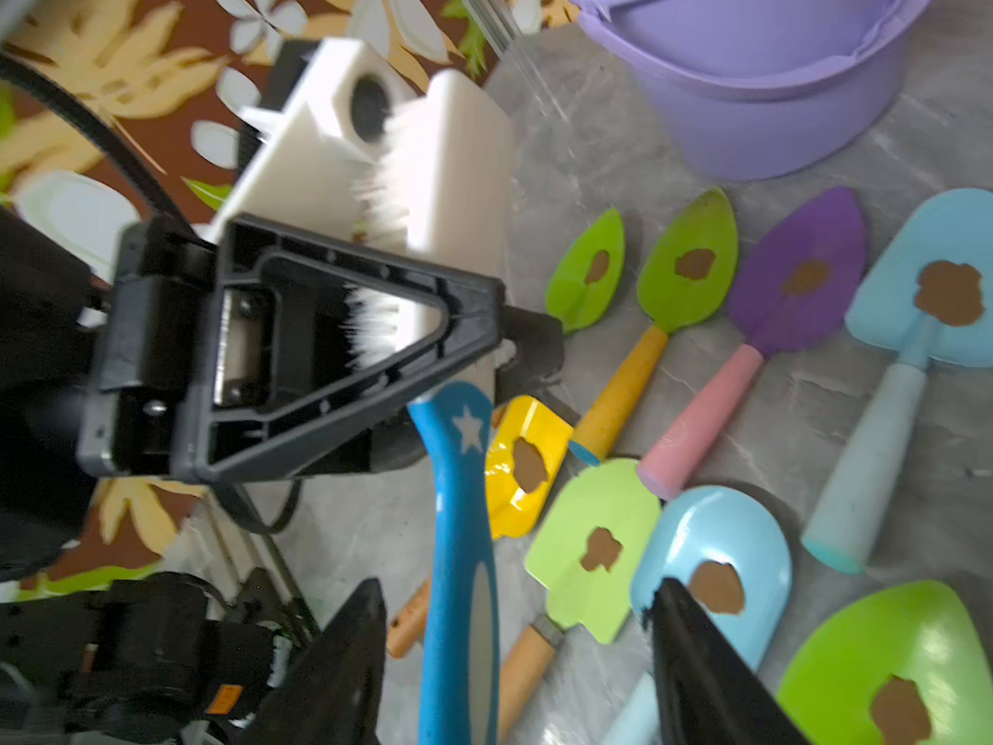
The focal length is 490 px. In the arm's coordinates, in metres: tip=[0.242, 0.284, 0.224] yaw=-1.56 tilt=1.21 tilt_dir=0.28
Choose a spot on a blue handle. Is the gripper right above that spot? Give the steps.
Blue handle: pixel (451, 418)
Where the gripper would land: (769, 687)
Offset right in the picture ~ -0.018 m
Offset up in the picture ~ 0.042 m
Picture right, in the arm's axes = (cos(yaw), sin(yaw)) = (cos(-1.56), sin(-1.56)) = (0.011, -1.000)
Picture up, in the arm's axes = (-sin(yaw), cos(yaw)) = (1.000, 0.011)
Move = offset right * picture right + offset up * picture up = -0.018 * (0.011, -1.000) + 0.042 * (1.000, 0.011) = (0.042, 0.018) m
New position = tip + move = (0.242, 0.284) + (0.042, 0.018) = (0.284, 0.302) m
Distance to move = sqrt(0.042**2 + 0.018**2) = 0.046 m
Lined up (within 0.02 m)? 0.046 >= 0.02, so no
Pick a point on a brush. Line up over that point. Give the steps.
Brush: pixel (431, 195)
Where the gripper would land: (769, 687)
Offset right in the picture ~ -0.007 m
Offset up in the picture ~ 0.091 m
Picture right, in the arm's axes = (cos(yaw), sin(yaw)) = (cos(-1.56), sin(-1.56)) = (0.011, -1.000)
Picture up, in the arm's axes = (-sin(yaw), cos(yaw)) = (1.000, 0.011)
Move = offset right * picture right + offset up * picture up = -0.007 * (0.011, -1.000) + 0.091 * (1.000, 0.011) = (0.091, 0.008) m
New position = tip + move = (0.242, 0.284) + (0.091, 0.008) = (0.333, 0.292) m
Distance to move = sqrt(0.091**2 + 0.008**2) = 0.091 m
Lined up before the move (within 0.02 m)? 0.091 >= 0.02, so no
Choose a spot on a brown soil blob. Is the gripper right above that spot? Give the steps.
Brown soil blob: pixel (947, 282)
Where the gripper would land: (769, 687)
Offset right in the picture ~ 0.142 m
Offset up in the picture ~ 0.162 m
Picture right, in the arm's axes = (cos(yaw), sin(yaw)) = (cos(-1.56), sin(-1.56)) = (0.011, -1.000)
Picture up, in the arm's axes = (-sin(yaw), cos(yaw)) = (1.000, 0.011)
Move = offset right * picture right + offset up * picture up = 0.142 * (0.011, -1.000) + 0.162 * (1.000, 0.011) = (0.164, -0.140) m
New position = tip + move = (0.242, 0.284) + (0.164, -0.140) = (0.406, 0.144) m
Distance to move = sqrt(0.164**2 + (-0.140)**2) = 0.216 m
Lined up (within 0.02 m)? 0.216 >= 0.02, so no
